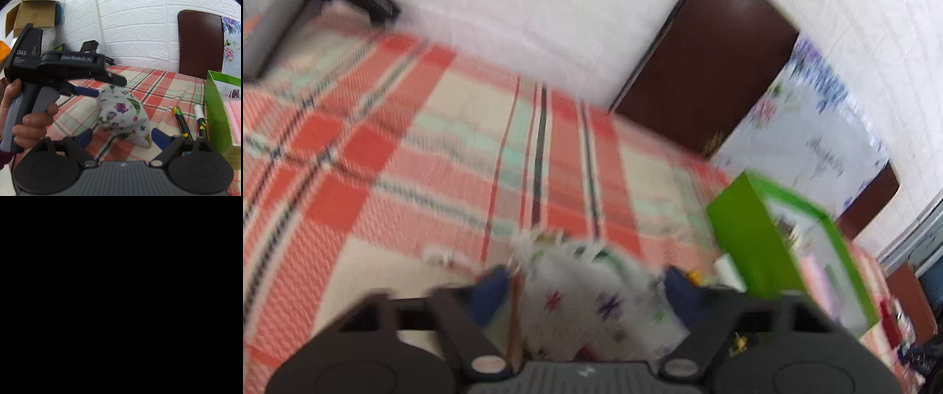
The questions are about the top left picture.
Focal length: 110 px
Operator: Determine whether the green box at pixel <216, 108> is located at a distance greater than 40 cm from the camera.
[A] Yes
[B] No
Robot: B
Operator: What's the z-distance of the spot at pixel <73, 73> from the camera?
[A] 12 cm
[B] 6 cm
Robot: A
Operator: Seen from the camera, which is farther off, the plaid cloth at pixel <162, 90> or the spot at pixel <191, 70>?
[A] the plaid cloth at pixel <162, 90>
[B] the spot at pixel <191, 70>
Robot: B
Operator: Guess how far the spot at pixel <187, 43> is from the lens.
[A] 31 cm
[B] 61 cm
[C] 227 cm
[D] 117 cm
Robot: A
Operator: How far back from the lens is the spot at pixel <187, 105>?
[A] 11 cm
[B] 23 cm
[C] 5 cm
Robot: B
